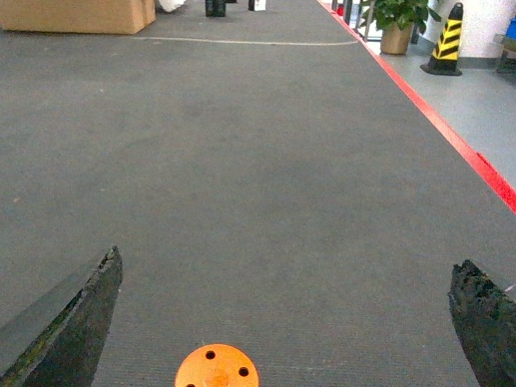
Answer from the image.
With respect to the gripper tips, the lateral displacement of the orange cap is 19 mm to the left.
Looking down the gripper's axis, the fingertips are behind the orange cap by 61 mm.
